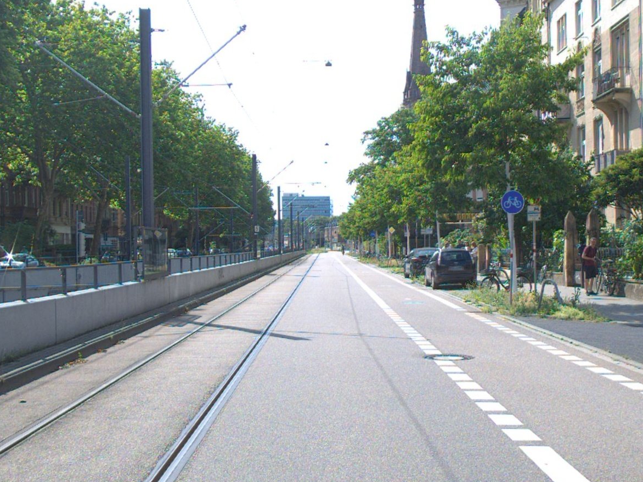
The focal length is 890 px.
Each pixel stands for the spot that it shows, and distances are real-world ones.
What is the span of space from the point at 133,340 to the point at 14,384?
5308 millimetres

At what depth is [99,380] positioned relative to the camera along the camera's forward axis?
1069 cm

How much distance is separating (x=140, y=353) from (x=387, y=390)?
5.02 meters

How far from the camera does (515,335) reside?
16168 millimetres

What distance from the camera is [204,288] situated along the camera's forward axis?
30.5 m

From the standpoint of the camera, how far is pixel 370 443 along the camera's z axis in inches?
279

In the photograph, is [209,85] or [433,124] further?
[433,124]

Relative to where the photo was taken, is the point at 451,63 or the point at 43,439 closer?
the point at 43,439

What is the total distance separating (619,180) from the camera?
115 feet

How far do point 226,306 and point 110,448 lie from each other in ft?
58.0

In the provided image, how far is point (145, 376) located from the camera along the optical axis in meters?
10.9

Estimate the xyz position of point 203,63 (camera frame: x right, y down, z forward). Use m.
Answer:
(-2.86, -4.10, 21.59)

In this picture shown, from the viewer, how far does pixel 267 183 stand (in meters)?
55.7

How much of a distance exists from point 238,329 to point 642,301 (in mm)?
11501

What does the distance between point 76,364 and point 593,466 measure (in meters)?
8.03

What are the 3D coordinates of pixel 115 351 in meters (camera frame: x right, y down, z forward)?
(-3.20, 1.63, 13.81)

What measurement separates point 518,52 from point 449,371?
1496 cm

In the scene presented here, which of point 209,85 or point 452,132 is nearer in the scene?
point 209,85

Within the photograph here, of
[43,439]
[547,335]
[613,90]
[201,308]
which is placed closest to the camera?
[43,439]

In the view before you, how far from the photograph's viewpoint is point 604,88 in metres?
43.4

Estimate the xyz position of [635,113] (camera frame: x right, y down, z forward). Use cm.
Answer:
(1460, -564, 4101)

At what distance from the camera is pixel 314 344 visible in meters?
14.6

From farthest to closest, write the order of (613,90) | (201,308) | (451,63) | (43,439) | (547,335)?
(613,90) > (451,63) > (201,308) > (547,335) > (43,439)
